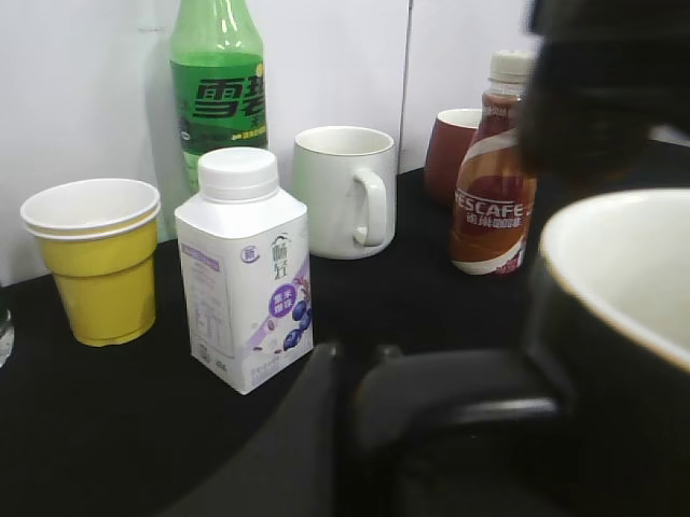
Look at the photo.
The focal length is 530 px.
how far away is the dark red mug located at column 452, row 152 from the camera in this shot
Roughly 503mm.

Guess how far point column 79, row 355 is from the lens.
Looks like 306mm.

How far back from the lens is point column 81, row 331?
313mm or so.

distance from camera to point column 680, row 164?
Around 650mm.

